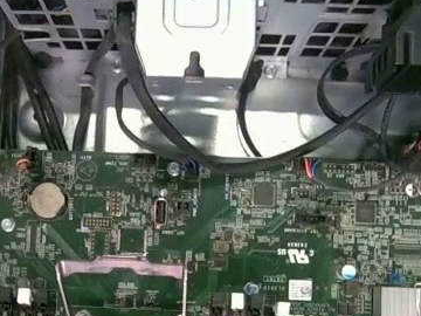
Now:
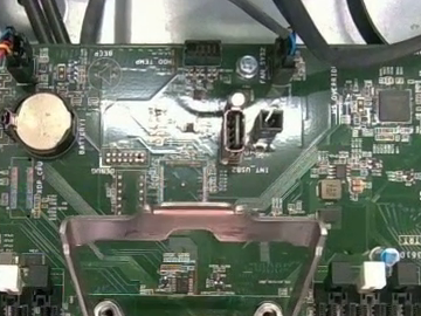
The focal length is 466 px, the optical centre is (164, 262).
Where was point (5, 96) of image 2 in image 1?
[24, 182]
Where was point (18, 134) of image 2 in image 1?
[32, 207]
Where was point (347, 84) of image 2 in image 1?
[235, 181]
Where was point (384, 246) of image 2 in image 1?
[253, 282]
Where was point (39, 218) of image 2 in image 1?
[43, 258]
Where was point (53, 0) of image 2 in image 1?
[56, 118]
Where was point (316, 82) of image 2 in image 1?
[216, 179]
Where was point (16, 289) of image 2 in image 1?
[29, 303]
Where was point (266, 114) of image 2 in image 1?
[181, 201]
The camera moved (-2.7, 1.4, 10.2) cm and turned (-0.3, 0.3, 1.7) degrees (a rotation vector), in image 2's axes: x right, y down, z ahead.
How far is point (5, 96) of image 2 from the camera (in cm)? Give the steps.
In image 1: (24, 182)
Lens distortion: small
With the camera's turn undone = (24, 182) rotated by (0.3, -0.3, -1.7) degrees = (19, 184)
Parallax in y = 184 − 96 = 88 px
Pixels from centre = 184 − 262 = -78 px
Depth = (focal length × move down − pixels from centre × move ahead) / parallax = (466 × 1.4 − (-78) × 10.2) / 88 = (652.4 − (-795.6)) / 88 = 1448 / 88 = 16.5 cm
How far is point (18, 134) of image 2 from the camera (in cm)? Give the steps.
In image 1: (32, 207)
Lens distortion: small
With the camera's turn undone = (32, 207) rotated by (0.3, -0.3, -1.7) degrees = (28, 208)
Parallax in y = 208 − 134 = 74 px
Pixels from centre = 208 − 262 = -54 px
Depth = (focal length × move down − pixels from centre × move ahead) / parallax = (466 × 1.4 − (-54) × 10.2) / 74 = (652.4 − (-550.8)) / 74 = 1203.2 / 74 = 16.3 cm
